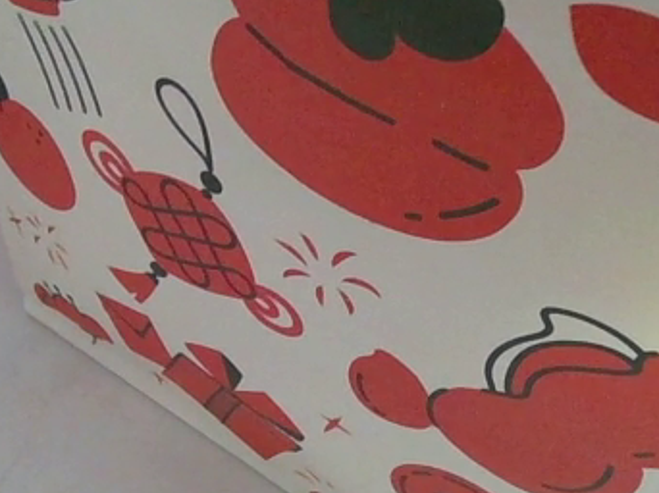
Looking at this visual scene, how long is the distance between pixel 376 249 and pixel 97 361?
0.178 m

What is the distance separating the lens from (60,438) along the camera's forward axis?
26.1 cm

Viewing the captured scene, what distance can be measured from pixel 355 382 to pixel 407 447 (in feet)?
0.076

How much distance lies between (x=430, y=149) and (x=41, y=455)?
0.202 meters

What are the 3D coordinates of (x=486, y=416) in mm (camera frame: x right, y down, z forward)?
(32, 35, 156)

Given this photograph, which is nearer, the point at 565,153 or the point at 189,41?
the point at 565,153

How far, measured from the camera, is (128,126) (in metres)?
0.155

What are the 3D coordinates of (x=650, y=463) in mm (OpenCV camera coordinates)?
(57, 39, 139)

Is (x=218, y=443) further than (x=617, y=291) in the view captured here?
Yes

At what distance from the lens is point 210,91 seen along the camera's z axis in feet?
0.435

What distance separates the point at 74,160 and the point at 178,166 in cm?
4.1

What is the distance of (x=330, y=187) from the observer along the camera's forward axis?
0.132 meters

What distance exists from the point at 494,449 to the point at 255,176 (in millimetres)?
78

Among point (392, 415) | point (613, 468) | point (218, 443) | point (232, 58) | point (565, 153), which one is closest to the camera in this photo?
point (565, 153)

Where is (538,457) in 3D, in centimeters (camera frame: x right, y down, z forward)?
(4.2, 4.3, 15.7)

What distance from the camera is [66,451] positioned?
0.846ft

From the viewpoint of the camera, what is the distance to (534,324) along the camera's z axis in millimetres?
130

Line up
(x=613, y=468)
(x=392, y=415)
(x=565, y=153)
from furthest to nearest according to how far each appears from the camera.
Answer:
(x=392, y=415)
(x=613, y=468)
(x=565, y=153)

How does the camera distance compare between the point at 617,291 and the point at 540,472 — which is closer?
the point at 617,291

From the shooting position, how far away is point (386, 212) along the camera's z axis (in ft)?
0.424

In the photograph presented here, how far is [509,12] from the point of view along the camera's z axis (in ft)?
0.310

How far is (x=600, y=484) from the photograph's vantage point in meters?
0.152

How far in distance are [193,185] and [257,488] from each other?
0.143 m
